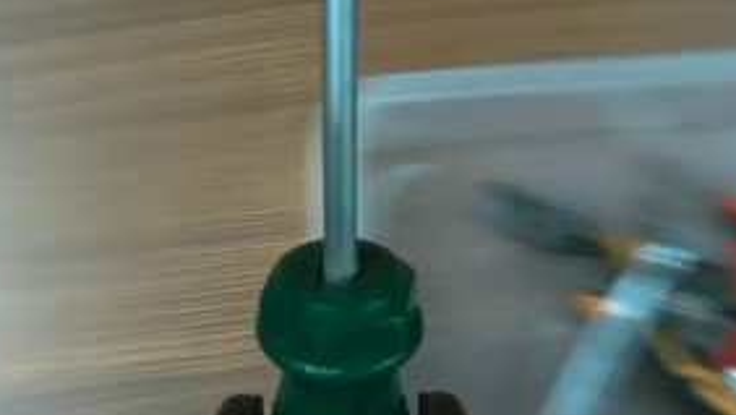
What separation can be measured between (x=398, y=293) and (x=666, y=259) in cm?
29.4

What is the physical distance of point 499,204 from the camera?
36.1cm

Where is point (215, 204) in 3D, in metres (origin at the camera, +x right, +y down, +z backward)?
(-0.063, -0.001, -0.347)

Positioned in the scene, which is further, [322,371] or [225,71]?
[225,71]

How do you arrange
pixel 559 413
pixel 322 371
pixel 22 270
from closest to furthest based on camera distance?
1. pixel 322 371
2. pixel 22 270
3. pixel 559 413

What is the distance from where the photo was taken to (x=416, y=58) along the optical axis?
36.2 cm

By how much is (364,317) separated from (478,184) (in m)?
0.28

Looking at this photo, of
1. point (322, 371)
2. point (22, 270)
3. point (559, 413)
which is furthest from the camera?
point (559, 413)

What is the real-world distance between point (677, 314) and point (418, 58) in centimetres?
14.7

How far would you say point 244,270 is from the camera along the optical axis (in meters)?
0.35

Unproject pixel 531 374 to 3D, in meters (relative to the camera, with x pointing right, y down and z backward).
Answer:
(0.067, 0.068, -0.358)

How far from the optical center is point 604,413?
36.1 centimetres

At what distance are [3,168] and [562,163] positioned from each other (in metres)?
0.23

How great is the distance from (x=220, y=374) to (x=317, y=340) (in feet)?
0.90

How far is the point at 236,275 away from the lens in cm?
34.7

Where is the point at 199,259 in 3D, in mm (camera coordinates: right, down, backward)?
(-68, 21, -345)

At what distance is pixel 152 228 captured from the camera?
0.34m

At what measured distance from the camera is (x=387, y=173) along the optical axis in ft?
1.17

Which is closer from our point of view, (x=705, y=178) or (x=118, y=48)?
(x=118, y=48)

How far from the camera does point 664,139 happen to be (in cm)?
37.2

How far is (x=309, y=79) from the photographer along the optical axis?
1.165 feet

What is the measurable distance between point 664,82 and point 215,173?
200 mm

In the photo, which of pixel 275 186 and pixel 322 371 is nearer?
pixel 322 371
